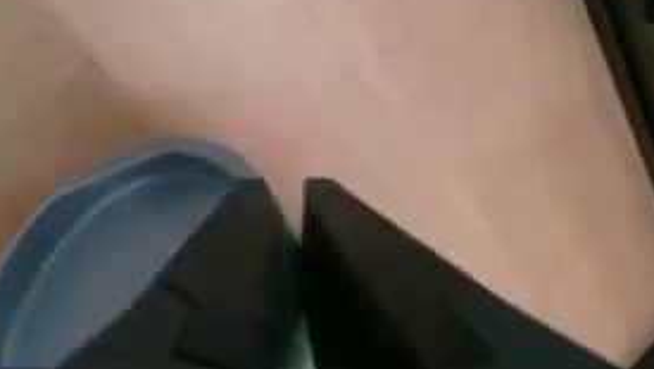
| the surface at <131, 74> distance from viewpoint | 14 centimetres. |
| the surface at <365, 313> to the surface at <131, 74> dist | 8 centimetres. |
| depth to the surface at <524, 108> | 20 centimetres. |
| lens-to-surface at <219, 296> distance | 7 centimetres. |
